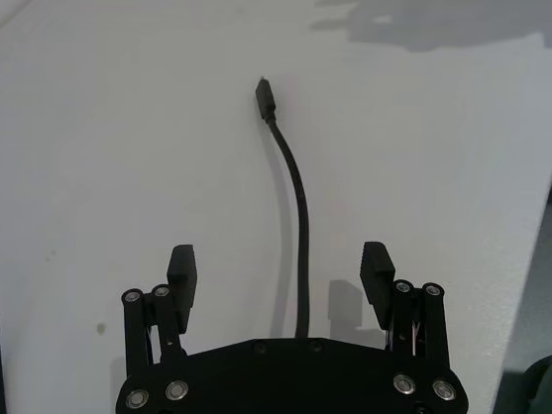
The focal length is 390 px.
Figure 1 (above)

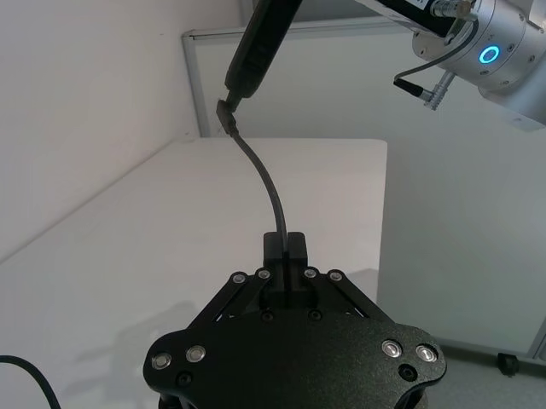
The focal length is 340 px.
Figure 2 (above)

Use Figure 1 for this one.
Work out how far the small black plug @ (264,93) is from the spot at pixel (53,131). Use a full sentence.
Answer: A straight line from the small black plug @ (264,93) to the spot at pixel (53,131) would be 6.8 inches long.
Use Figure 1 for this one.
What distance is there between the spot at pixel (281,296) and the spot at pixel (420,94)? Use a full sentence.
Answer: A straight line from the spot at pixel (281,296) to the spot at pixel (420,94) would be 5.7 inches long.
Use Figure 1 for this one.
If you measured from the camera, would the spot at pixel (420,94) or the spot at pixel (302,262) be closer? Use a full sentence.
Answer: When the spot at pixel (420,94) and the spot at pixel (302,262) are compared by distance to the camera, the closer is the spot at pixel (302,262).
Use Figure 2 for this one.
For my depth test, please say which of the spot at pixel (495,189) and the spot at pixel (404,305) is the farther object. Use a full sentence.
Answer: Between the spot at pixel (495,189) and the spot at pixel (404,305), the one lying at greater depth is the spot at pixel (404,305).
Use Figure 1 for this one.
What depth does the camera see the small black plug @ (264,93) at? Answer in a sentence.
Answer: The camera's distance to the small black plug @ (264,93) comes out to 9.9 inches.
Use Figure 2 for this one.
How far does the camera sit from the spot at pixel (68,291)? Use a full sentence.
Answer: The spot at pixel (68,291) lies at roughly 16.6 inches from the camera.
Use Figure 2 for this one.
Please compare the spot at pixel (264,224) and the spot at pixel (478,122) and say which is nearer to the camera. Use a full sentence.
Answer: Looking at the spot at pixel (264,224) and the spot at pixel (478,122), the camera sits closer to the spot at pixel (264,224).
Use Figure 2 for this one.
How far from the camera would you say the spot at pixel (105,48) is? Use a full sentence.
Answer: The depth at the spot at pixel (105,48) is 25.8 inches.
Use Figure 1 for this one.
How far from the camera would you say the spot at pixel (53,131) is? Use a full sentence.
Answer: As far as I can tell, the spot at pixel (53,131) is 11.8 inches from the camera.
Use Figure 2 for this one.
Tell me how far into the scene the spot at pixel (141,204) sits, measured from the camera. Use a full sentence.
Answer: Measured from the camera, the spot at pixel (141,204) is 24.4 inches away.
